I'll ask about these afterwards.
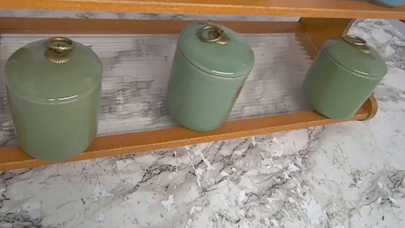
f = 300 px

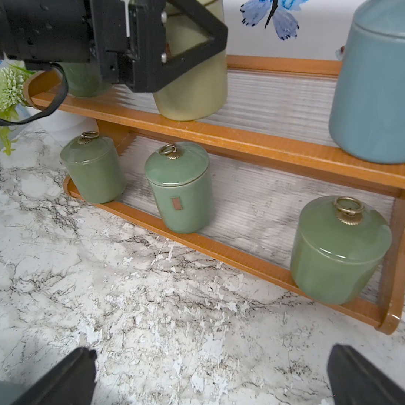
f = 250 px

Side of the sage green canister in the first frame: left.
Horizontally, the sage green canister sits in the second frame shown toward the right.
